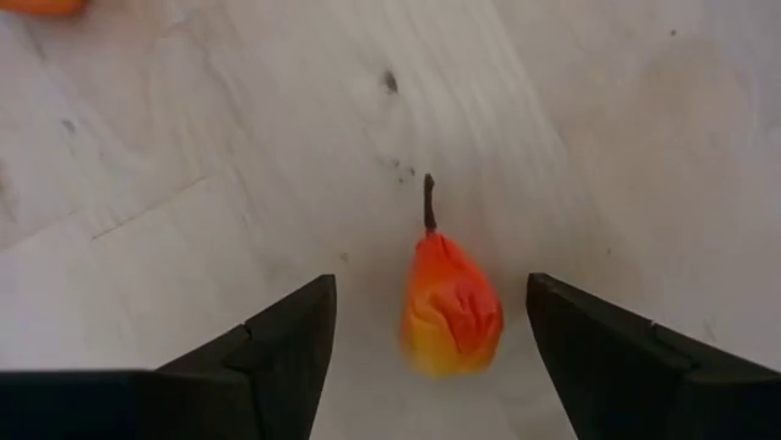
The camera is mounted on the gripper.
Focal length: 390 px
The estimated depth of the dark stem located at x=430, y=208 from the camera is 11.1 centimetres.
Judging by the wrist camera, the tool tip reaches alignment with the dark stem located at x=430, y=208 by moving up.
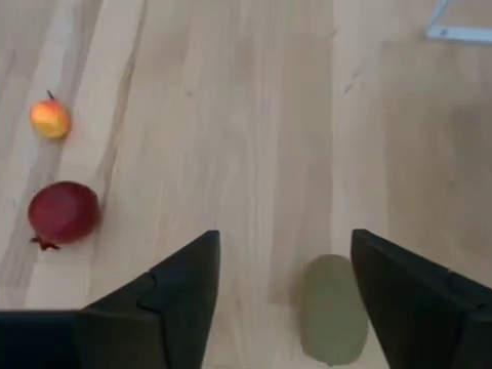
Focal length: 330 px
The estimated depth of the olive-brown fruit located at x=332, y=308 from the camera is 21.3 centimetres.
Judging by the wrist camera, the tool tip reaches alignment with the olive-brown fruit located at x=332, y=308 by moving down.
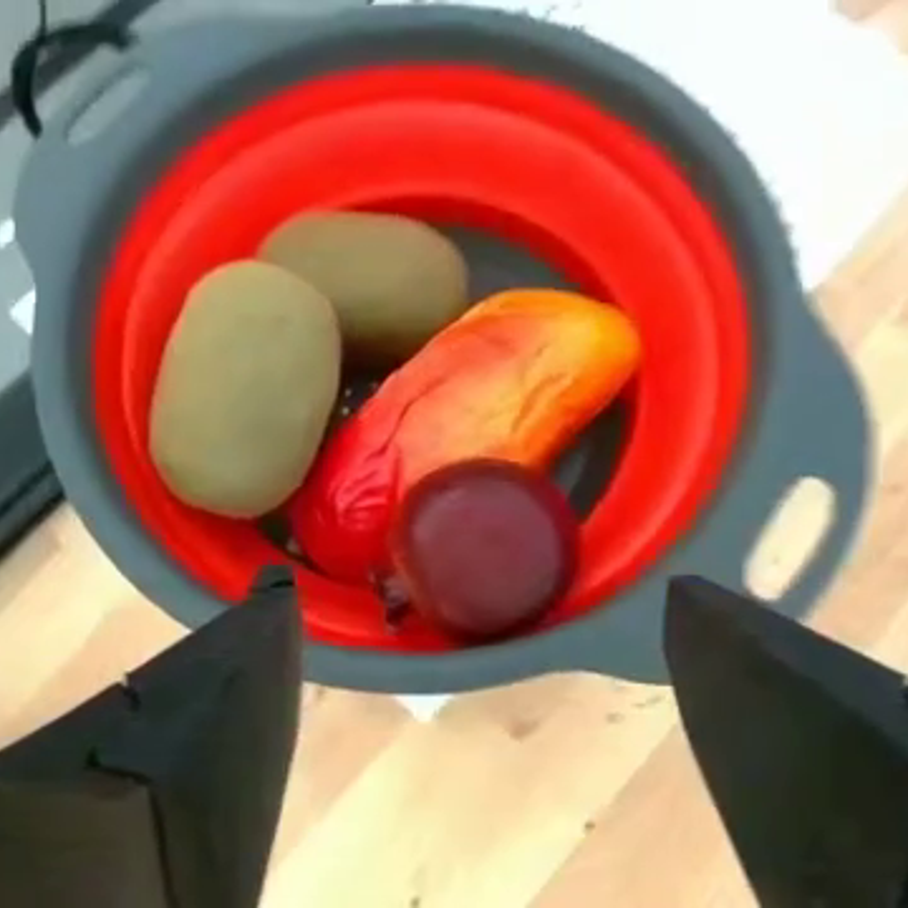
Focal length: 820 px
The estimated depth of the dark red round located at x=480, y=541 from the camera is 18.6 centimetres.
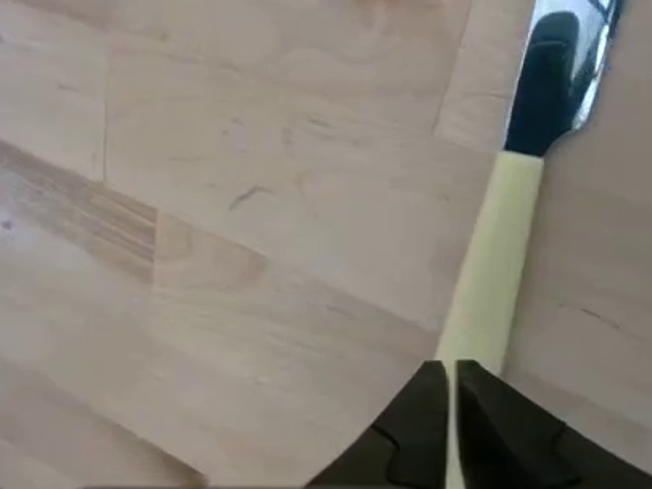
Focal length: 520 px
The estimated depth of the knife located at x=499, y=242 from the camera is 11.8 centimetres.
